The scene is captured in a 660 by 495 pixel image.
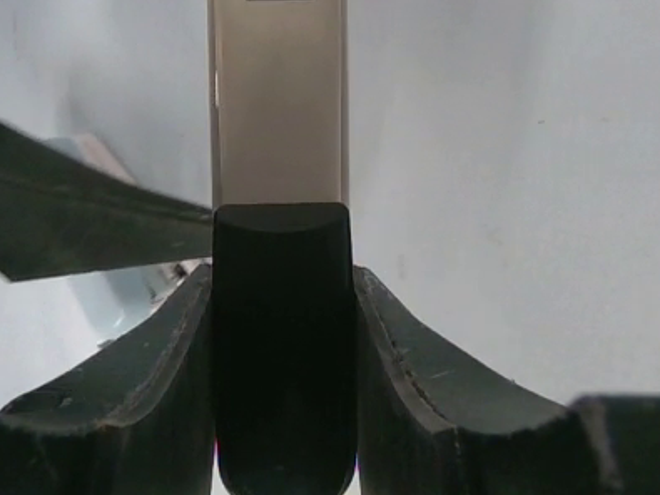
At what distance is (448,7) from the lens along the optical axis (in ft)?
0.731

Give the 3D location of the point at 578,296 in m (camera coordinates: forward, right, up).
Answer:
(0.227, 0.084, -0.016)

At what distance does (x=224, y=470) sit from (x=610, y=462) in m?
0.104

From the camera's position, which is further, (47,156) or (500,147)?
(500,147)

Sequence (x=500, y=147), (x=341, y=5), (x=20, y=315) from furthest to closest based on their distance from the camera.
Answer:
1. (x=20, y=315)
2. (x=500, y=147)
3. (x=341, y=5)

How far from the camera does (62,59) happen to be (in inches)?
12.71

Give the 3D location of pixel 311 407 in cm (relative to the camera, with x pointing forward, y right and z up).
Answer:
(12.8, -0.4, -3.1)

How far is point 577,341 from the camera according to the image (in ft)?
0.761

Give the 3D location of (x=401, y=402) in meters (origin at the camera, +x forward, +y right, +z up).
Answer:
(0.082, 0.009, -0.019)

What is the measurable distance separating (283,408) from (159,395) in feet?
0.162

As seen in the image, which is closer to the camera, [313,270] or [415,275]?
[313,270]

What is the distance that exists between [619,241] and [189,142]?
0.182 meters

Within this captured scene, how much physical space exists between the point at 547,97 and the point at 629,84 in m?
0.024

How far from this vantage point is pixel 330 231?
0.407ft

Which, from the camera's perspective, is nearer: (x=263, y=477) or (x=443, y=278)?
(x=263, y=477)

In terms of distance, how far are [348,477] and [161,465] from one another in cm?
6.0

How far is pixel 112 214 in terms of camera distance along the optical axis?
6.72 inches

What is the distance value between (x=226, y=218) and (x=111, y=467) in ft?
0.227

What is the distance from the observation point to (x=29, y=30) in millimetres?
330

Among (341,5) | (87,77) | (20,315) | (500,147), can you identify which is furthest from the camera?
(20,315)

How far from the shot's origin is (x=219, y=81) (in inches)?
4.80

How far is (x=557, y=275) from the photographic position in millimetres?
229

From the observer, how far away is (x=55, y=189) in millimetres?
157
